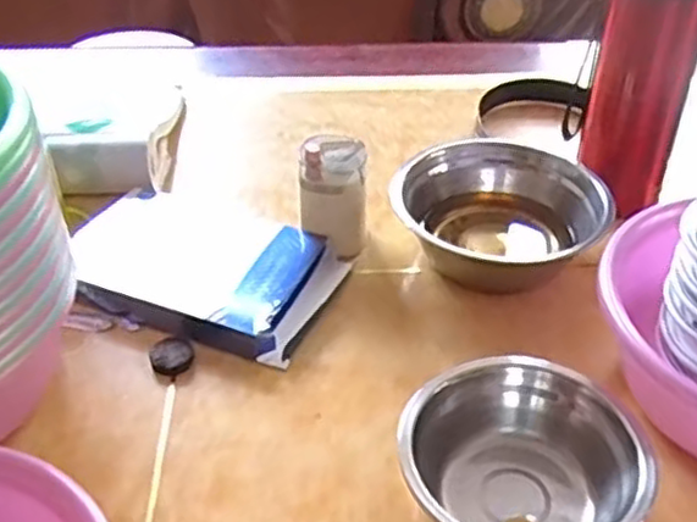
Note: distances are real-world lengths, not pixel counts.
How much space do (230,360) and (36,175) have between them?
0.186 m

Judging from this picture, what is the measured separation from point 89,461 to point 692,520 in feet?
1.189

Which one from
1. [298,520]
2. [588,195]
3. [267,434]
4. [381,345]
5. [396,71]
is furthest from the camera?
[396,71]

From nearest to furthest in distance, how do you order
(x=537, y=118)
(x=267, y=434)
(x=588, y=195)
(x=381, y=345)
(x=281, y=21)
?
(x=267, y=434)
(x=381, y=345)
(x=588, y=195)
(x=537, y=118)
(x=281, y=21)

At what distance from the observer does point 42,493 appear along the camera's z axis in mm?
393

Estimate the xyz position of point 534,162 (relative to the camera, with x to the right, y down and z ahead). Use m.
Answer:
(0.154, -0.081, 0.674)

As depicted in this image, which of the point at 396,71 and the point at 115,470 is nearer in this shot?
the point at 115,470

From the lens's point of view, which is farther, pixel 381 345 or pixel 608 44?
pixel 608 44

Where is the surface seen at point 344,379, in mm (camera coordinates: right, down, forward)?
(-2, 81, 556)

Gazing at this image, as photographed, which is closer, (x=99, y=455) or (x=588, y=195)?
(x=99, y=455)

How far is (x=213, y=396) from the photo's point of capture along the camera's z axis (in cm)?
54.7

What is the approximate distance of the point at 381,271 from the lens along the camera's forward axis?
0.660m

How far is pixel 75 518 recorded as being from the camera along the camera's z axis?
0.382m

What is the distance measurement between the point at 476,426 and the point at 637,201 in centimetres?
34.8

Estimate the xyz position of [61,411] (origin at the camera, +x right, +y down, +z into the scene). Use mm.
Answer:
(-190, 100, 547)

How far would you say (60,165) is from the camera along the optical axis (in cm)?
70.3

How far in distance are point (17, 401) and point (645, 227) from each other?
0.427 meters

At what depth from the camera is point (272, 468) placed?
499 mm

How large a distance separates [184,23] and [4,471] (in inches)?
56.66

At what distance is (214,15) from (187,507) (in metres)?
1.402

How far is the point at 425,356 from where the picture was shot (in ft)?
1.875

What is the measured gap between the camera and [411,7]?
5.683 ft

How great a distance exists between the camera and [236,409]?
21.18 inches
